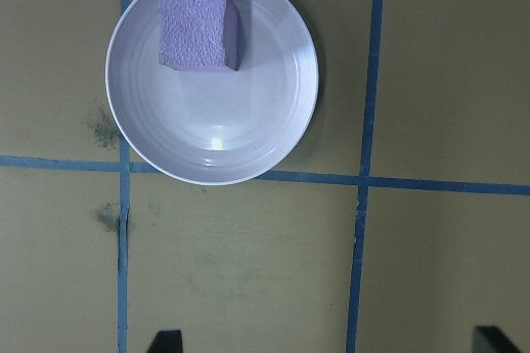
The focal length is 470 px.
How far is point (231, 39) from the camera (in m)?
0.42
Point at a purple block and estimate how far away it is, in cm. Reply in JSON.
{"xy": [199, 37], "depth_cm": 39.6}
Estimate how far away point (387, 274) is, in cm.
47.7
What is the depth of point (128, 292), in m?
0.49
